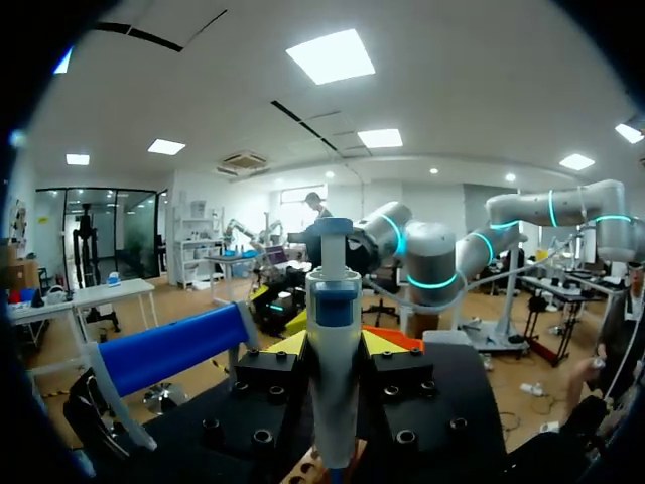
Given 4 m, is the spot at <239, 211> nearer the camera than that?
No
From the camera, how far is the spot at <453, 327>? (Unit: meters)
The spot at <453, 327> sits about 1.72 m away.
Taking depth into account, what's the distance between the pipette at <335, 304> and the spot at <239, 211>? (Unit: meters)
~5.78 m
